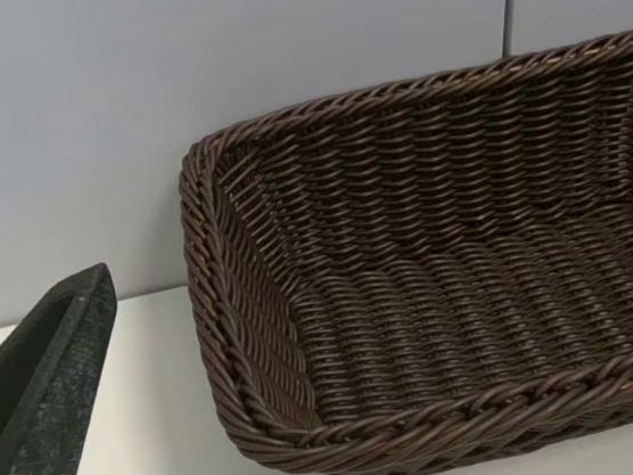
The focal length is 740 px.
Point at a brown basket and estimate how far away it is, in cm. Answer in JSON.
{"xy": [545, 255], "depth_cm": 41.4}
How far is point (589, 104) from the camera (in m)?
0.390
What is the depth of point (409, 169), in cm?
39.2
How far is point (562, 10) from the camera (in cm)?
36.6
